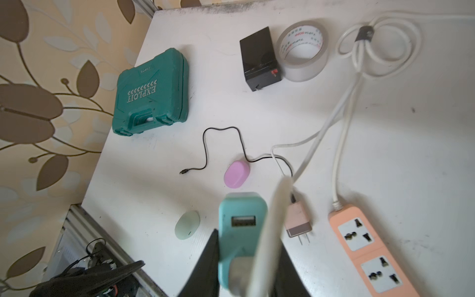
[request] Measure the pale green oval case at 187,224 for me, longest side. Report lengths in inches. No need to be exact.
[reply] 3
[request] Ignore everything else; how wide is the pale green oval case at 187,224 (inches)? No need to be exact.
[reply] 2
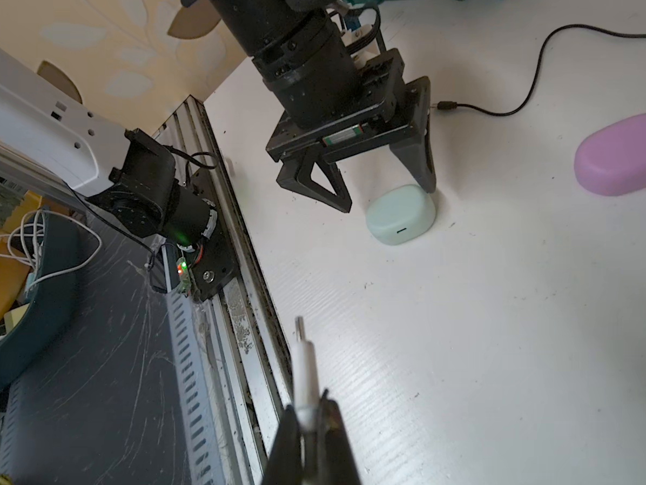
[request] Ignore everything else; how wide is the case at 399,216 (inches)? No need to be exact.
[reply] 2
